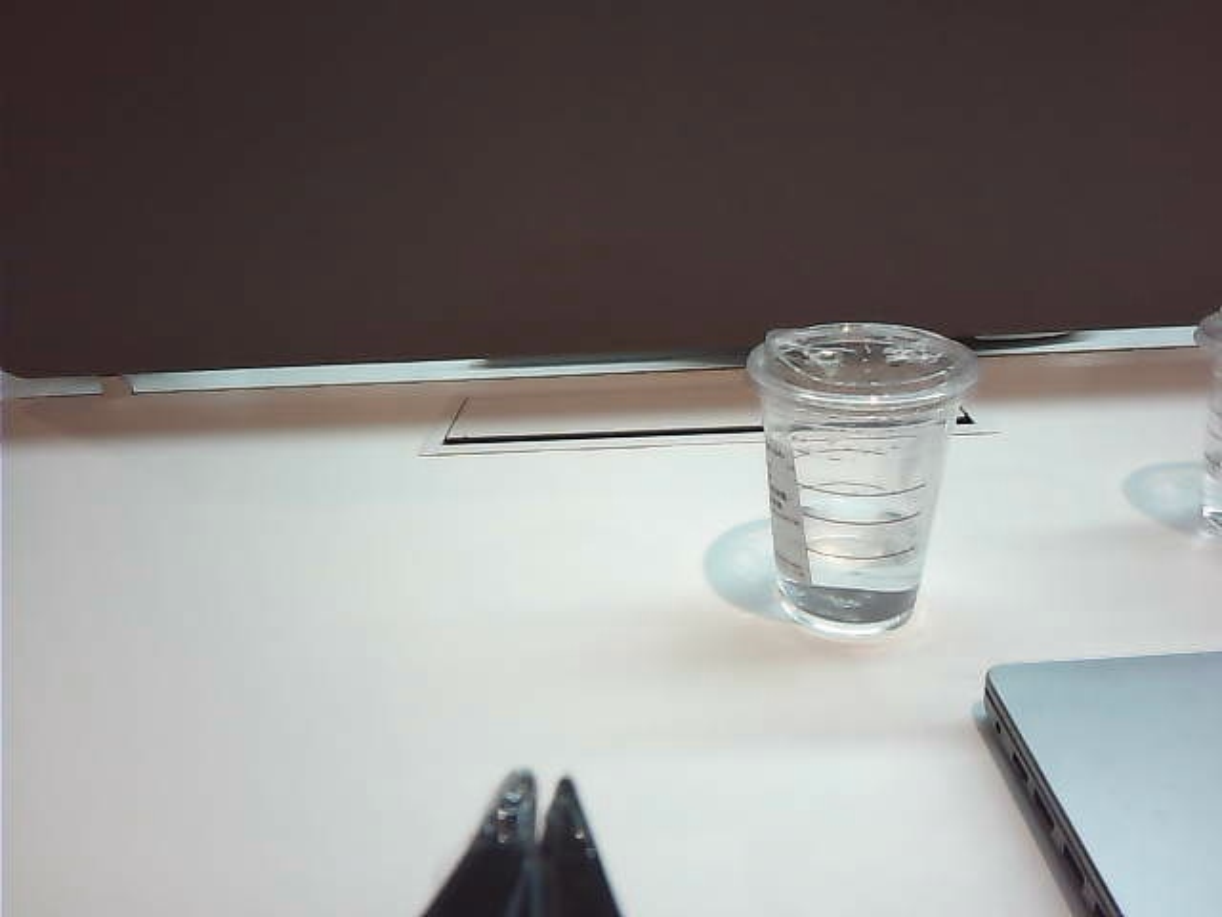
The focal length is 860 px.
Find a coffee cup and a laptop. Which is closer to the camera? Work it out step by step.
Coffee cup: pixel (860, 480), depth ≈ 35.9 cm
Laptop: pixel (1127, 767), depth ≈ 29.1 cm
Depths: 29.1 < 35.9
Answer: laptop
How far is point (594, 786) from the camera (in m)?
0.33
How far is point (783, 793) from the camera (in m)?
0.32
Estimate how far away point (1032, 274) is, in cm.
71.0
